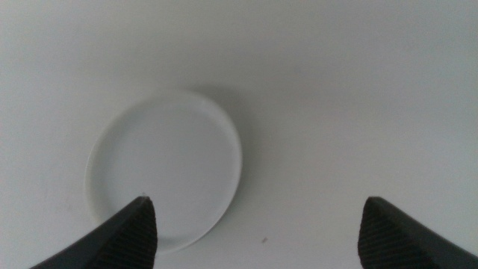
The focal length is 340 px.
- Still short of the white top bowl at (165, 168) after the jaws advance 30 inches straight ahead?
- no
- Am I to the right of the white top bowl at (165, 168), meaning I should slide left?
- yes
